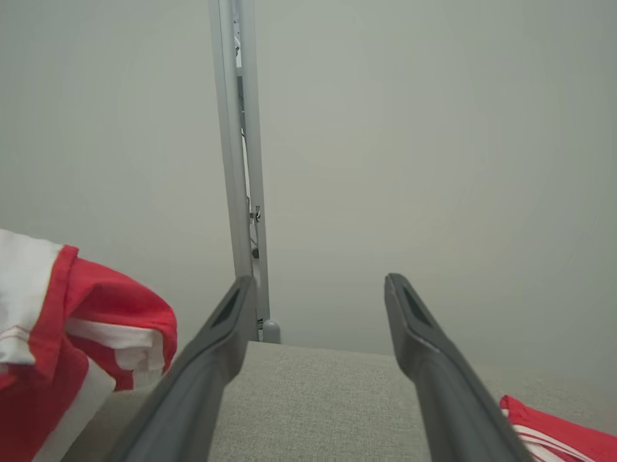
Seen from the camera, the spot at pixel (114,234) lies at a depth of 28.7 inches.
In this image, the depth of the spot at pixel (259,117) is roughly 24.0 inches.
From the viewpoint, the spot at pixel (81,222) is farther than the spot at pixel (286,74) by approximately 6.3 inches.
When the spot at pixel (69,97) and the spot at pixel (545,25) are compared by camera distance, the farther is the spot at pixel (69,97).
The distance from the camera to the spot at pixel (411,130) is 21.8 inches.
